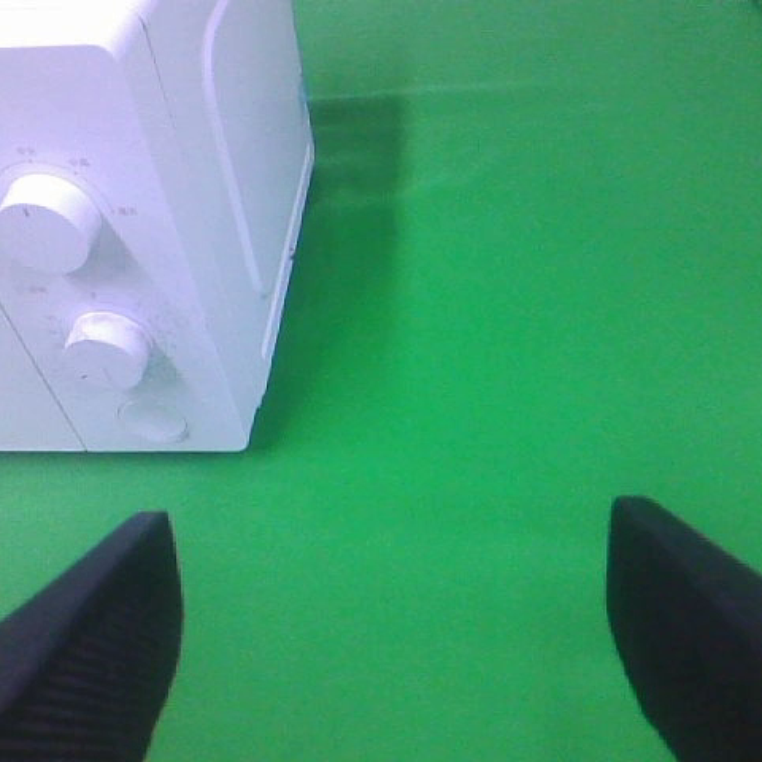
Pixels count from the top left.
**Is the round button located at (46, 223) beyond where the jaws end up after a 50 cm advance along their pointing direction?**
no

**Is the microwave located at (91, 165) beyond where the jaws end up after a 49 cm advance along their pointing direction?**
no

**I need to point straight at the microwave. How much left/right, how much up/down? In cm, please. Use a full sentence.**
To aim the arm at the microwave, jog it 10.5 cm to the left and 3.0 cm up.

**In image terms, is the round button located at (46, 223) left of the end effector?**
yes

